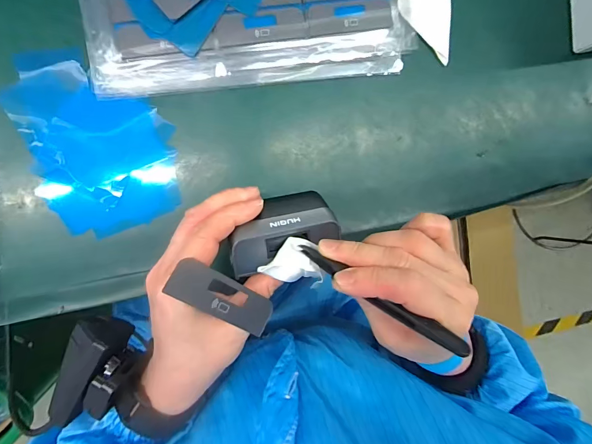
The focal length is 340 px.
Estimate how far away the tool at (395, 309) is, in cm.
19.5
